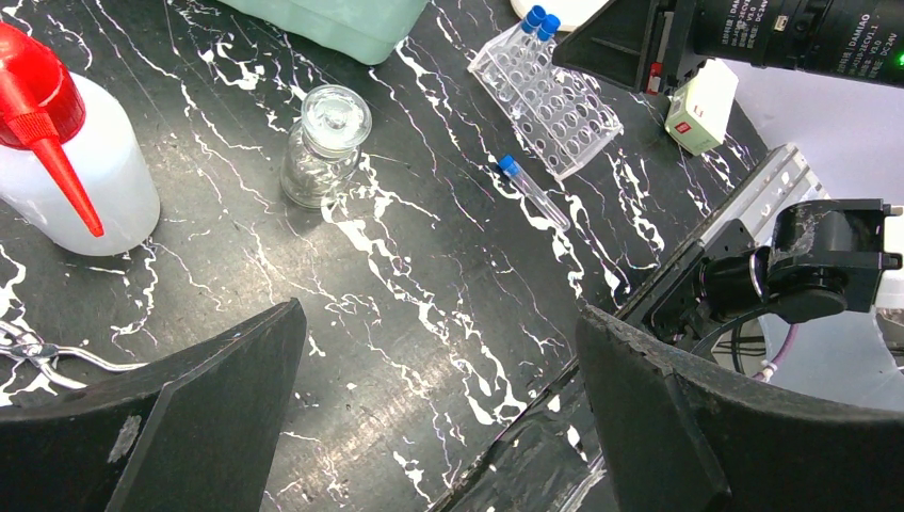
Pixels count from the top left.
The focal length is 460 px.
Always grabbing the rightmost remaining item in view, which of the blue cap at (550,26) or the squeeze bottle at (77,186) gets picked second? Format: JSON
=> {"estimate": "the squeeze bottle"}
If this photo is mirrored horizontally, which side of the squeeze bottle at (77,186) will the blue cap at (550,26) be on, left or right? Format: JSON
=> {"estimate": "left"}
